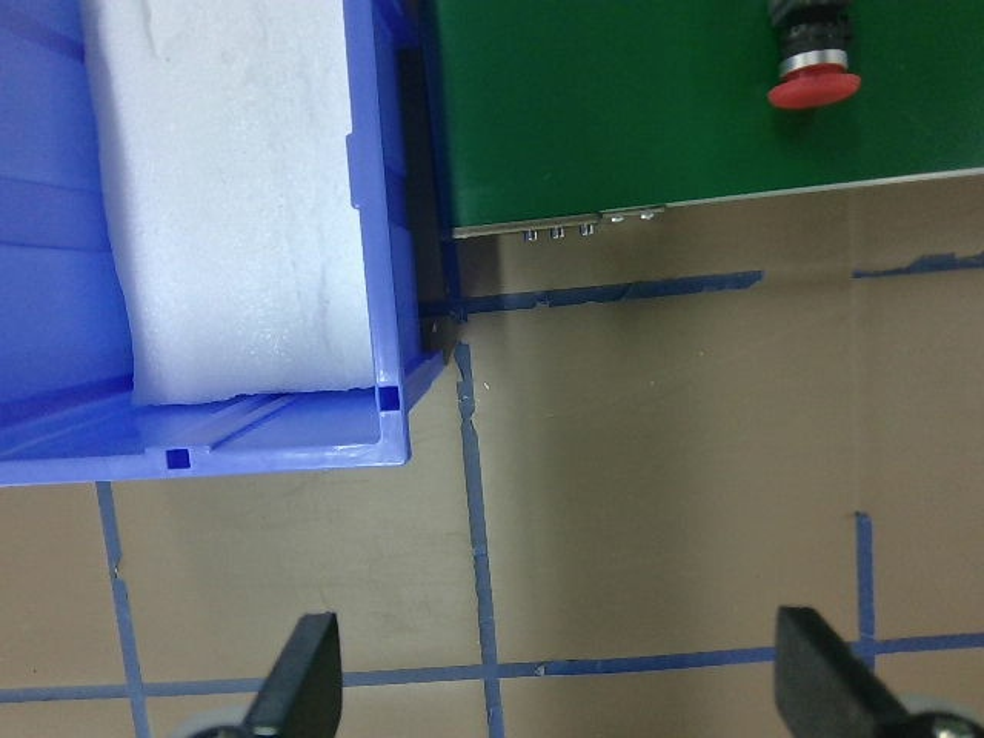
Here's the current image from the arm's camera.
- Could you tell me the side and height adjustment to line the gripper up with the red button at x=815, y=89? I need it in cm.
= right by 13.4 and up by 16.8
- What is the forward (approach-axis) distance from the jaw tips to the red button at x=815, y=89? I need it in cm. Number only.
= 19.0
